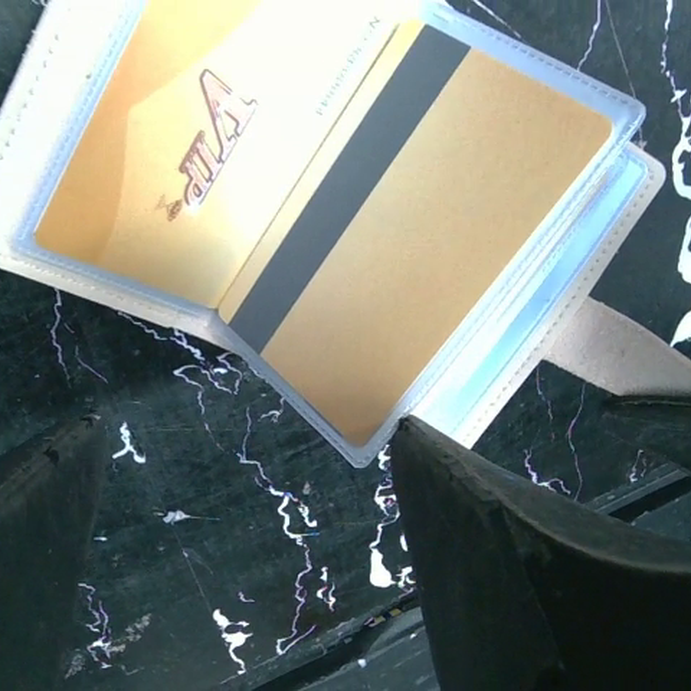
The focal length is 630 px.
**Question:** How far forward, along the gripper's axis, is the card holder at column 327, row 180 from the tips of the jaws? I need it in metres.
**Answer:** 0.043 m

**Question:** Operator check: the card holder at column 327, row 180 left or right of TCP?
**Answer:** right

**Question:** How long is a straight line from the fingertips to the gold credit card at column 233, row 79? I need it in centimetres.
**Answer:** 7.9 cm

